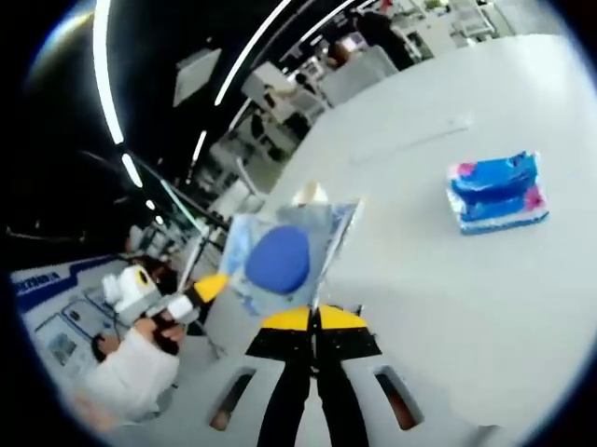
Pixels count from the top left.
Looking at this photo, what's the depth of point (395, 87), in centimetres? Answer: 57 centimetres
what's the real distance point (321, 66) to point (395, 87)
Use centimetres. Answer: 306 centimetres
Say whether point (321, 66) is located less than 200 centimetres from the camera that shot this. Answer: No
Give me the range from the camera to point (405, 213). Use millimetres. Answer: 270 millimetres
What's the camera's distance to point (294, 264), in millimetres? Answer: 182 millimetres
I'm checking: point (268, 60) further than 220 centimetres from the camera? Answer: Yes
